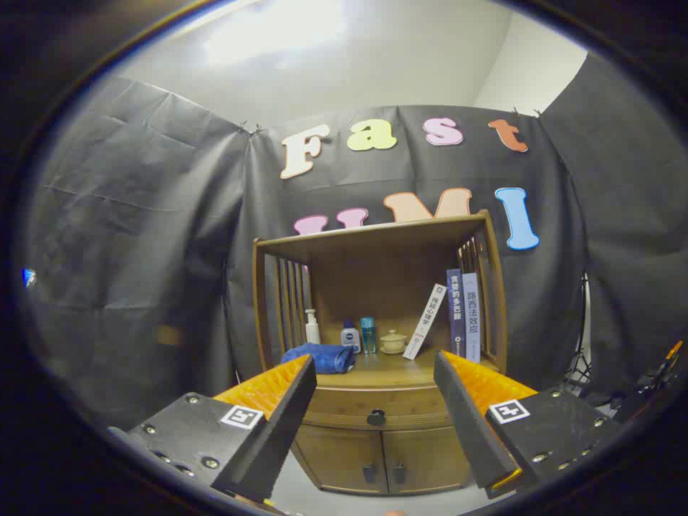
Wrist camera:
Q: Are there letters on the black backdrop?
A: Yes, there are colorful letters on the black backdrop.
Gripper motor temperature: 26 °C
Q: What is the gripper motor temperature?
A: The gripper motor temperature is 26 °C.
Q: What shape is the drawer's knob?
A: Round
Q: Quick one: depth of the wooden cabinet at pixel column 380, row 437 (centimeters)? Round it. Return JSON.
A: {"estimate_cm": 35}
Q: How do the folded blue towel at pixel column 319, row 355 and the pump bottle at pixel column 312, row 327 compare, which is closer to the camera? Return JSON.
A: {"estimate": "folded blue towel"}
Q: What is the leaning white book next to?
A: The leaning white book is next to a small cream-colored pot with a lid.
Q: At what distance from the camera does the spot at pixel column 391, row 371 appear (centimeters)? Round it. Return JSON.
A: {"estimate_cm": 50}
